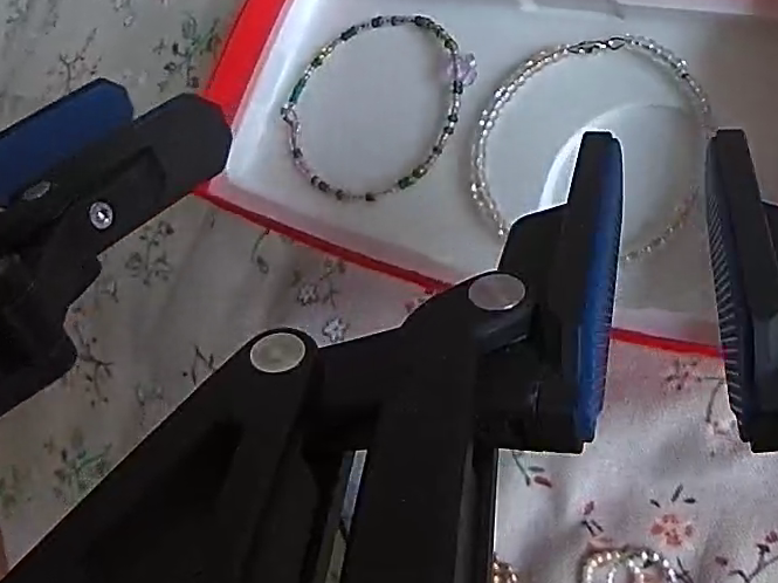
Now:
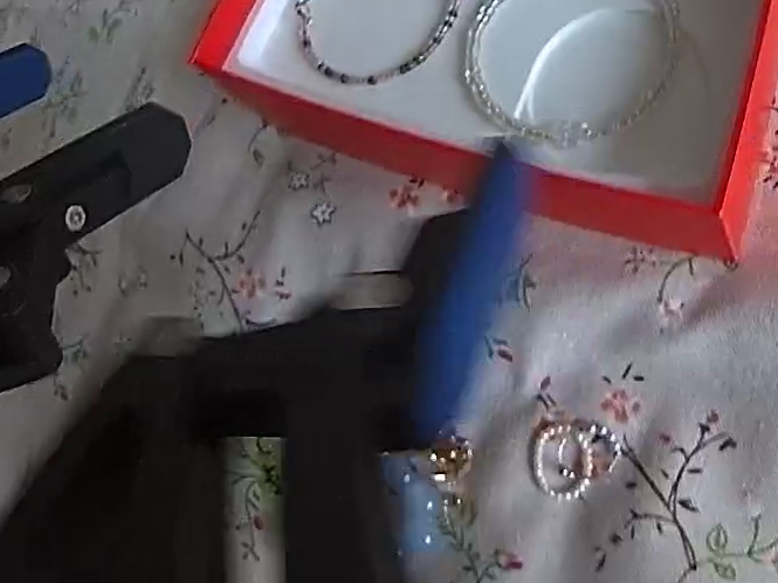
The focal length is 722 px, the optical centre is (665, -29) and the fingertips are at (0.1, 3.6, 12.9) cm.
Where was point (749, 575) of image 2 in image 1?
out of view
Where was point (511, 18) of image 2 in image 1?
[519, 120]
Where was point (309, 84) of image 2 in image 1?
[302, 201]
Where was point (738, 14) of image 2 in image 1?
out of view
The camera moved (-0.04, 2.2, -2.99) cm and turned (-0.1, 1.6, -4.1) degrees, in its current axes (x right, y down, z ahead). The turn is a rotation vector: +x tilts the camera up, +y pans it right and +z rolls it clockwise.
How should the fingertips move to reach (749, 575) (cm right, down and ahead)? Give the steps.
In image 1: out of view, so can't triangulate
Estimated depth: about 13.8 cm
Right of the camera: about 2.2 cm
Down from the camera: about 15.7 cm
From the fingertips = (right, down, depth) - fingertips = (2.2, 15.7, 13.8) - (0.1, 3.6, 12.9) = (2.1, 12.1, 0.9) cm
Would closing now pinch that exact spot? no
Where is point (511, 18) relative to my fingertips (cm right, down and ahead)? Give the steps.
In image 1: (519, 120)
Lens distortion: small
Corrected for the turn = (519, 120) rotated by (0.1, -1.6, 4.1) degrees = (488, 108)
Shift in y = 108 - 18 = 90 px
Pixels from centre = 108 - (-29) = 137 px
Depth = (focal length * move down - pixels from centre * move ahead) / shift = (722 * 2.2 - 137 * (-2.99)) / 90 = (1588.4 - (-409.63)) / 90 = 1998.03 / 90 = 22.2 cm
Right of the camera = (x - centre x) * depth / focal length = (511 - 665) * 22.2 / 722 = -4.7 cm
Down from the camera = (y - centre y) * depth / focal length = (18 - (-29)) * 22.2 / 722 = 1.4 cm
From the fingertips = (right, down, depth) - fingertips = (-4.7, 1.4, 22.2) - (0.1, 3.6, 12.9) = (-4.8, -2.2, 9.3) cm
Would closing now pinch that exact spot? no
